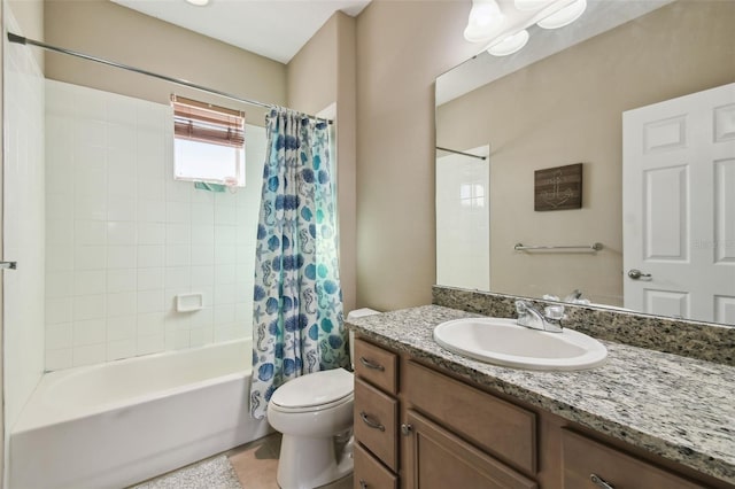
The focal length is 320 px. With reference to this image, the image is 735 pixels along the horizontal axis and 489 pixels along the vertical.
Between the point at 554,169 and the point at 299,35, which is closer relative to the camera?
the point at 554,169

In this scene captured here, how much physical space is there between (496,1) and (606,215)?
1.00 metres

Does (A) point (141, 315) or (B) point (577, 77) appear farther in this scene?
(A) point (141, 315)

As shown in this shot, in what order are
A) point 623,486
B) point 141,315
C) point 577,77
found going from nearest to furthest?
point 623,486 → point 577,77 → point 141,315

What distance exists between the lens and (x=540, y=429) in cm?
69

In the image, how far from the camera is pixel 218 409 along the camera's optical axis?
5.78 ft

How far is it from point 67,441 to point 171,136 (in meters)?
1.85

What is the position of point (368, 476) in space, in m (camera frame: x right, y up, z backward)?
(0.00, -0.86, -1.17)

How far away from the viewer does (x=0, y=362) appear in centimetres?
124

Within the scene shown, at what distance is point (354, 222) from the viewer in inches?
86.0

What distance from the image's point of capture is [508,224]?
1.34 m

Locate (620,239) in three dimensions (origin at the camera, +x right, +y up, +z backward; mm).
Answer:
(817, 17, -1017)

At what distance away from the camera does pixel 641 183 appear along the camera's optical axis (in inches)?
38.3

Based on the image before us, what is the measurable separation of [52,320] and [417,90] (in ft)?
8.19

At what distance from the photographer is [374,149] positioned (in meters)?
2.01

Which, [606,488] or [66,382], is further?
[66,382]

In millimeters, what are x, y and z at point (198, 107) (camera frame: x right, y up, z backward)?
(-1252, 1014, -2328)

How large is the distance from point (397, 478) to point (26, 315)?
187cm

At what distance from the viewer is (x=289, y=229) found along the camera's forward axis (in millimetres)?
1961

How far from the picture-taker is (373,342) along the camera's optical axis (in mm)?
1151

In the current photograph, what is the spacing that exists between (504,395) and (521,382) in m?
0.08

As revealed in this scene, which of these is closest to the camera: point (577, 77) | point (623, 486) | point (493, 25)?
point (623, 486)

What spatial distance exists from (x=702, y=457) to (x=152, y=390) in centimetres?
261
